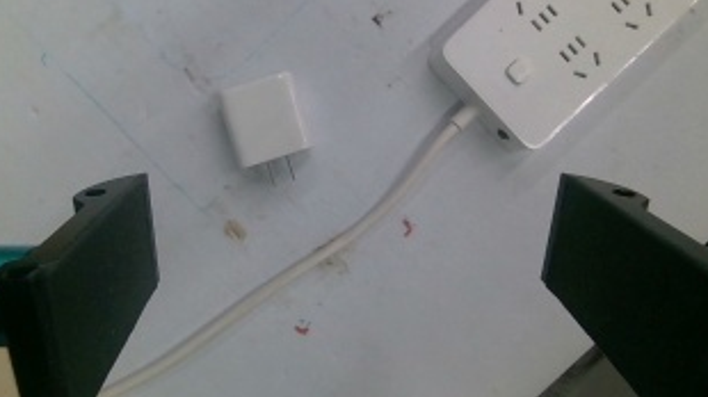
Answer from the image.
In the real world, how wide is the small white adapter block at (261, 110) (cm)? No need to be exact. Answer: 4
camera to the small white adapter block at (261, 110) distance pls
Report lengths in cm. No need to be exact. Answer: 30
